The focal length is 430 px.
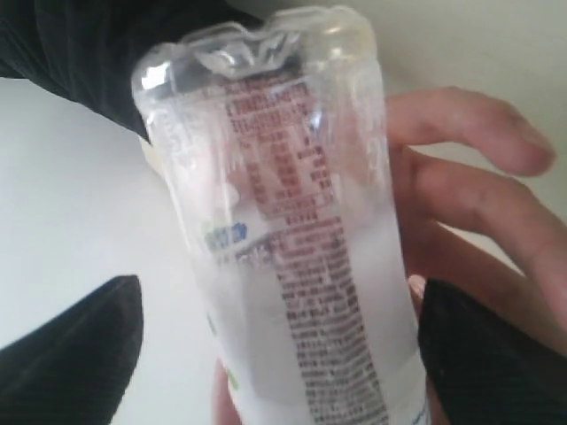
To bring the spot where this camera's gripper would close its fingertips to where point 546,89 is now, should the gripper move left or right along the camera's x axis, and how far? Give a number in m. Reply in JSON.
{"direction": "right", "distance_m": 0.097}

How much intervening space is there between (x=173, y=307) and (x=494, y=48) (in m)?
0.513

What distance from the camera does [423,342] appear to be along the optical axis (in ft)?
0.382

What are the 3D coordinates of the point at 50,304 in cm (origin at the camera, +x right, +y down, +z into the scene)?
(-30.1, 14.5, 57.5)

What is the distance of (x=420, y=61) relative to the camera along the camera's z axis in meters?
0.202

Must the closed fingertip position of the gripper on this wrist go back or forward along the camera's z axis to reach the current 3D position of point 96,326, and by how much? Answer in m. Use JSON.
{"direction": "back", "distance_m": 0.027}

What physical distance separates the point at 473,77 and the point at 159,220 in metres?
0.573

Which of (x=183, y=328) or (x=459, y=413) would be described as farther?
(x=183, y=328)

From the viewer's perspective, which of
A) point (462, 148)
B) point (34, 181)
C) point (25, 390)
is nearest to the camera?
point (25, 390)

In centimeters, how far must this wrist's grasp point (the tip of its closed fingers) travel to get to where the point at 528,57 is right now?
12.9

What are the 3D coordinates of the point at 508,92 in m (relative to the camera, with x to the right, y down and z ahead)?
(0.091, -0.040, 0.177)

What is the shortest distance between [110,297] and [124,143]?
75.2 centimetres

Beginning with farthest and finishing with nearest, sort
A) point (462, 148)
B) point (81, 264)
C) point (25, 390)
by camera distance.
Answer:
point (81, 264), point (462, 148), point (25, 390)

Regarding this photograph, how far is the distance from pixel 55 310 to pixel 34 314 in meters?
0.025

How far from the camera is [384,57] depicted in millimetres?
217

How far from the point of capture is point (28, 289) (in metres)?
0.588

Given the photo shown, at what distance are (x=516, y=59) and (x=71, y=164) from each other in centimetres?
74.2

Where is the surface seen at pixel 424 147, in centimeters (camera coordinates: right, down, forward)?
(7.3, -2.3, 22.4)

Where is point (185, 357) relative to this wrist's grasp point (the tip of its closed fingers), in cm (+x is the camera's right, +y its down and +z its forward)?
(-11.9, 16.9, 41.6)

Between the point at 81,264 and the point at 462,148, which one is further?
the point at 81,264

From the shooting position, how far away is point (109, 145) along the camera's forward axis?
2.607 feet

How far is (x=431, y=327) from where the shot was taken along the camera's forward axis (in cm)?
11.1

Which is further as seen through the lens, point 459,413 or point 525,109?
point 525,109

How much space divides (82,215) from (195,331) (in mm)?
271

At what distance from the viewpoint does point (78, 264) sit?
0.619 metres

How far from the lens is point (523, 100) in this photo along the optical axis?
6.83 inches

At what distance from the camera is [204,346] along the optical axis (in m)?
0.546
